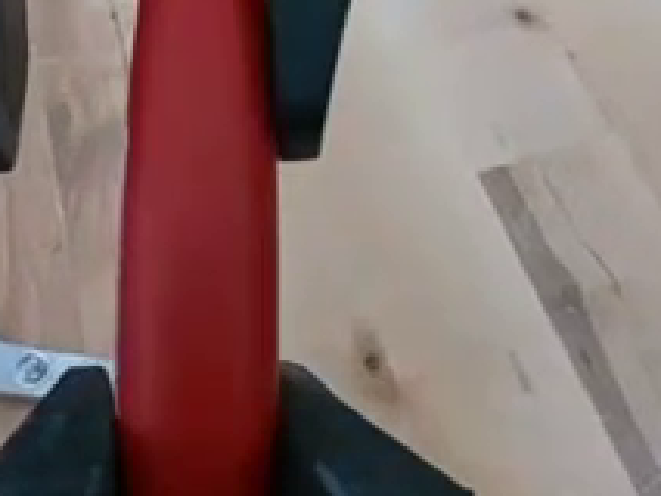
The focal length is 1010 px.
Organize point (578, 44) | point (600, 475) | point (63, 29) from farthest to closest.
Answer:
1. point (63, 29)
2. point (578, 44)
3. point (600, 475)

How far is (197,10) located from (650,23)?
294mm

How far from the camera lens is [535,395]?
0.956 ft

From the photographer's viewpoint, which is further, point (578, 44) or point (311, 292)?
point (578, 44)

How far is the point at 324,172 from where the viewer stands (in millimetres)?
341

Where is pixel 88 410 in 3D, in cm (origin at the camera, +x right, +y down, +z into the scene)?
(-2.2, 1.5, 8.8)

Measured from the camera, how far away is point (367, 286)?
315mm

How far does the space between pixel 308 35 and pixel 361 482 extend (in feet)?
0.132

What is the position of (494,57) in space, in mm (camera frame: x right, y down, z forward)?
(53, -65, 361)

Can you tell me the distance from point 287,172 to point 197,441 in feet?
0.856

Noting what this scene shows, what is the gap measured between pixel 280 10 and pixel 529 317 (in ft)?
0.730

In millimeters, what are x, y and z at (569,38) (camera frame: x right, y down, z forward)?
(76, -70, 362)

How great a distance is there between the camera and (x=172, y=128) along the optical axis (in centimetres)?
9.0

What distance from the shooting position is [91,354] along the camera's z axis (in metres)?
0.310

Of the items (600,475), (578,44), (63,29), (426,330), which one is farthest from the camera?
(63,29)

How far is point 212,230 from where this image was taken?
0.286ft

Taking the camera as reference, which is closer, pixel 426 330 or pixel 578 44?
pixel 426 330

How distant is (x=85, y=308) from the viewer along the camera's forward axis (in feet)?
1.050

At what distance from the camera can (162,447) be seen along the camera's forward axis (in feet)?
0.279

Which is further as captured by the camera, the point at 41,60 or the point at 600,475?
the point at 41,60

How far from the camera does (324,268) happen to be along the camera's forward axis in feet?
1.049

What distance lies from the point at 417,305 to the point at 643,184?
3.02 inches
